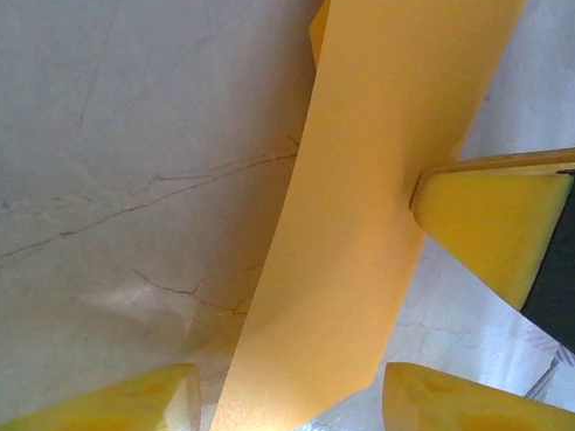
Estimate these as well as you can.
How far should the hand move laterally to line up with the paper at (427, 7)? Roughly is fine.
Answer: Right by 4 cm
Forward distance along the approach axis, fingertips to the paper at (427, 7)? Roughly is fine.
Answer: 6 cm
Give the vertical distance between the gripper's pointing direction and the paper at (427, 7) in the hand-mounted camera view. Roughly is fine.
Answer: Up by 7 cm
